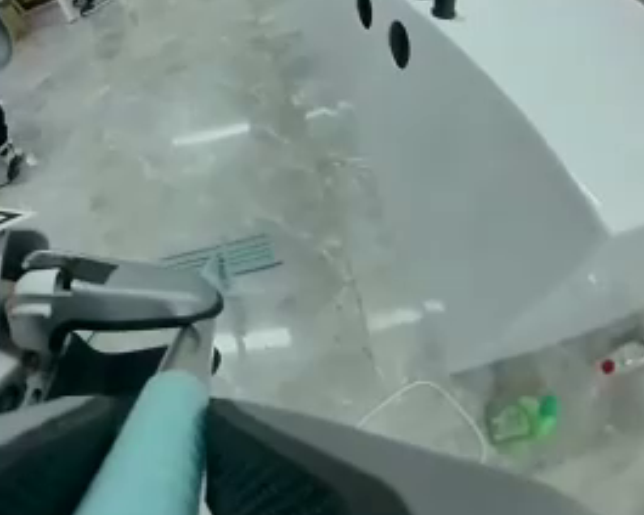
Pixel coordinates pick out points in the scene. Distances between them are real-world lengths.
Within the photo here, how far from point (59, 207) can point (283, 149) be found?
860 millimetres

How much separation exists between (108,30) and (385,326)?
7.872ft

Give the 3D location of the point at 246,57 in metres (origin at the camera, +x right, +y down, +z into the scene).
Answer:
(-0.298, -0.950, 1.590)

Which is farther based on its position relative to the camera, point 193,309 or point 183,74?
point 183,74

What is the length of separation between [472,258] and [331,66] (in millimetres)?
937

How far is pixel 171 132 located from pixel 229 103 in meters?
0.28

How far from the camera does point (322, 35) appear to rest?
1.32m

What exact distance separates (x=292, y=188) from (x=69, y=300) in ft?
3.47

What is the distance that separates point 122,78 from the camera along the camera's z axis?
153.0cm

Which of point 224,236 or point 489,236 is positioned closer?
point 489,236

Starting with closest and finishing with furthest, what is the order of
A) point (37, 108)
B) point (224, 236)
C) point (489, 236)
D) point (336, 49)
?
point (489, 236) < point (224, 236) < point (336, 49) < point (37, 108)

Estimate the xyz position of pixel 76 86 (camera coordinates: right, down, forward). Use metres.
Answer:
(-1.238, -0.934, 1.510)

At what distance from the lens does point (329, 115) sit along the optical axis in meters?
1.37

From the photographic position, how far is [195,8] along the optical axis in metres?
1.93

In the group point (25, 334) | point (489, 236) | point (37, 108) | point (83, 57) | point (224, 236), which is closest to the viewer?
point (25, 334)

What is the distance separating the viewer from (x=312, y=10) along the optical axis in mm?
1345

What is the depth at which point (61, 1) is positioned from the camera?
190.8cm

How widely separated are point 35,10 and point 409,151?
12.153 feet

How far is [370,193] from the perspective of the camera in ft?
3.88

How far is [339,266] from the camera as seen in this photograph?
1.05 meters

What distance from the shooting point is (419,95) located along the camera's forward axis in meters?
0.81

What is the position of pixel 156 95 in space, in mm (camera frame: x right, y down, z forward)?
(-699, -740, 1439)

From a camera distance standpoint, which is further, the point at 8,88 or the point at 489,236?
the point at 8,88
